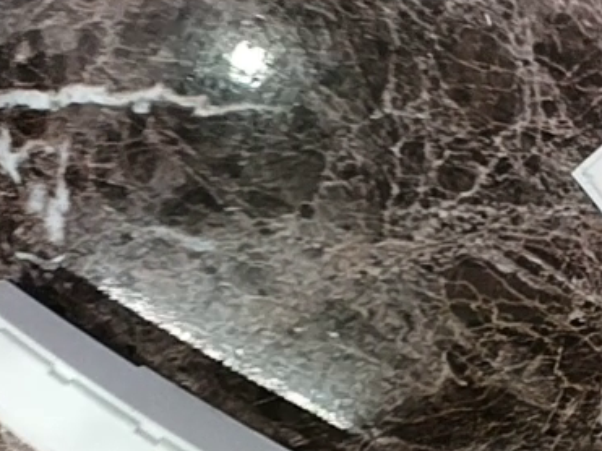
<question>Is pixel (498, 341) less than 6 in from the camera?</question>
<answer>Yes</answer>
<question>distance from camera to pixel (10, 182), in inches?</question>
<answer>Its depth is about 5.9 in.</answer>
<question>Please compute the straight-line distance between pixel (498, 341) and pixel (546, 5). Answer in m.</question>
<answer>Straight line: 0.073 m.</answer>
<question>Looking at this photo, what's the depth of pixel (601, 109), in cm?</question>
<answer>I'd estimate 10.4 cm.</answer>
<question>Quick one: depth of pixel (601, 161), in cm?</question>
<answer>It's roughly 10.2 cm from the lens.</answer>
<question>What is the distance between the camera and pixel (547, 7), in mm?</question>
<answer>Maybe 106 mm.</answer>
